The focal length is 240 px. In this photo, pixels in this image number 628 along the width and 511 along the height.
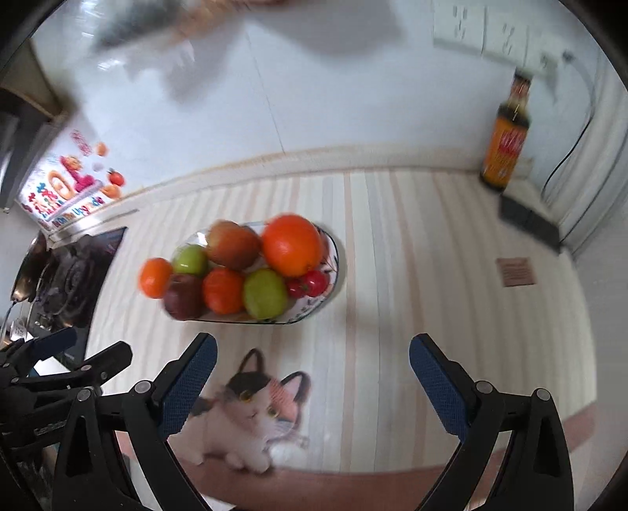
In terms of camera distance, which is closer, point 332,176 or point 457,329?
point 457,329

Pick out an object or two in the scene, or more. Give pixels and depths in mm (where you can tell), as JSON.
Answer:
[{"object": "gas stove", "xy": [70, 271]}, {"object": "black box", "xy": [527, 219]}, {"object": "oval glass dish", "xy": [334, 244]}, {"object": "dark bruised apple", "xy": [184, 295], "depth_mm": 280}, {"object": "sauce bottle", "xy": [506, 142]}]

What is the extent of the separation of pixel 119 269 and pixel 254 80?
1.575ft

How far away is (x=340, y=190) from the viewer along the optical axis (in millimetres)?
417

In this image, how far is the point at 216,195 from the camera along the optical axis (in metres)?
0.473

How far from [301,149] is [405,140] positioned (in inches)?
7.71

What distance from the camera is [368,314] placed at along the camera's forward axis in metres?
0.298

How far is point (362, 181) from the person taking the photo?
16.52 inches

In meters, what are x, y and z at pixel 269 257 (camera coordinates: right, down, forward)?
(-0.051, -0.012, 0.288)

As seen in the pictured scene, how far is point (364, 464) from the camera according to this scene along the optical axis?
0.204m

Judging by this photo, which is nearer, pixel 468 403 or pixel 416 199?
pixel 468 403

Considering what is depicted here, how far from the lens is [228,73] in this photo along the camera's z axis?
0.275 meters

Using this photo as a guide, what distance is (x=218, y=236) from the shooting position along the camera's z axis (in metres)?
0.315

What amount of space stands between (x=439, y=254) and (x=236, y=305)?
11.45 inches

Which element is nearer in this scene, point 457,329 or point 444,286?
point 457,329

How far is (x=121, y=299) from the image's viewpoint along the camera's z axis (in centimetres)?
38.2

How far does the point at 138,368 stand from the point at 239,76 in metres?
0.501

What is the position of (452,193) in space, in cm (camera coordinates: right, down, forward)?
(25.5, -13.3, 37.5)
